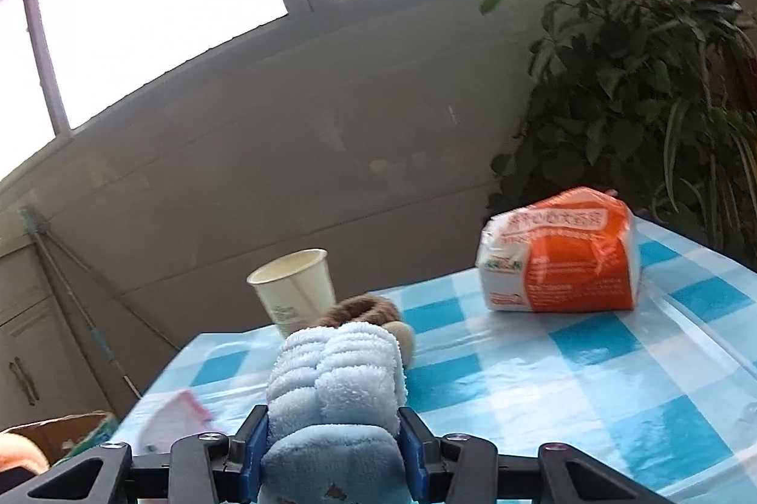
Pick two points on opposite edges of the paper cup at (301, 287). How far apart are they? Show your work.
True span ≈ 6.5 cm
Endpoints: (264, 306), (328, 274)
Apparent span = √((328 − 264)² + (306 − 274)²) = 72 px
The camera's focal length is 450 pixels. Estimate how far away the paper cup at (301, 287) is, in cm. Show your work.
Distance from the camera = focal length × true span ÷ apparent span = 450 × 6.5 ÷ 72 = 40.6 cm
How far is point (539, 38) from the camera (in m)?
0.720
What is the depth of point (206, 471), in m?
0.082
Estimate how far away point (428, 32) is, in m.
0.785
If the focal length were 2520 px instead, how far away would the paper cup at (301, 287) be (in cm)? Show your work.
Distance from the camera = focal length × true span ÷ apparent span = 2520 × 6.5 ÷ 72 = 227.5 cm
